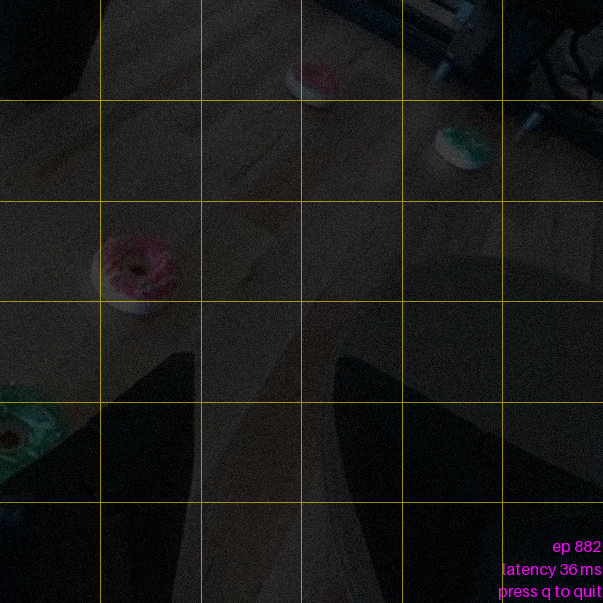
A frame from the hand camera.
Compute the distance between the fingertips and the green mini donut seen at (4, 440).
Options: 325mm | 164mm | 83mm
164mm
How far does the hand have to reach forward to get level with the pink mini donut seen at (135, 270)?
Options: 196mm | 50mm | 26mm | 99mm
196mm
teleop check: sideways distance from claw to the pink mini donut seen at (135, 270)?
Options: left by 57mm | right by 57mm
left by 57mm
